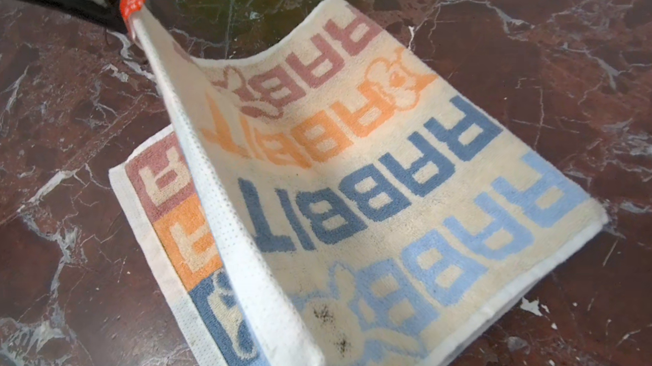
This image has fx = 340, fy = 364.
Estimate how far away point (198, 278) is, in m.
0.23
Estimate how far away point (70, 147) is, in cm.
29.9
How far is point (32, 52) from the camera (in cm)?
36.2
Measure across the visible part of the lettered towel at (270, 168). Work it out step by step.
Real size ≈ 24.6 cm
Edges: (132, 15), (446, 364)
Size in the image = √((446 - 132)² + (364 - 15)²) = 469 px
